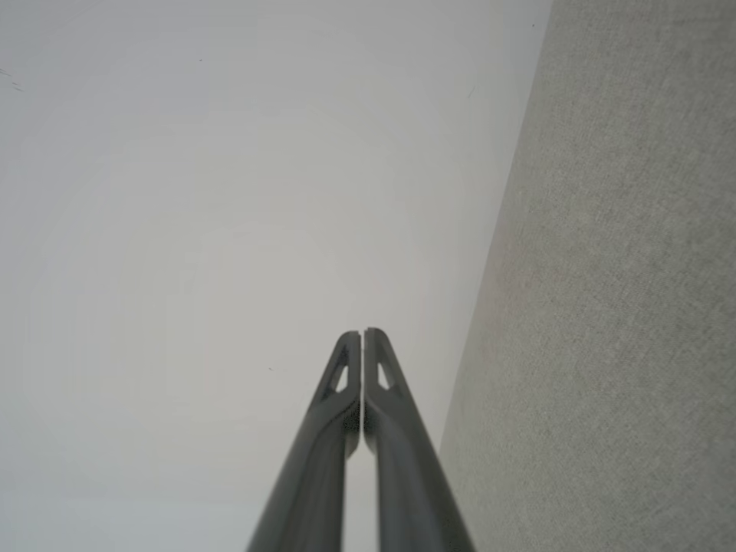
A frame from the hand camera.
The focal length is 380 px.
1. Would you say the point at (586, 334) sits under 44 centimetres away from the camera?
Yes
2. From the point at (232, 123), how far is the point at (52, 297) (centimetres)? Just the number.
40
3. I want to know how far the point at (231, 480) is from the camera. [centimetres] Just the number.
77
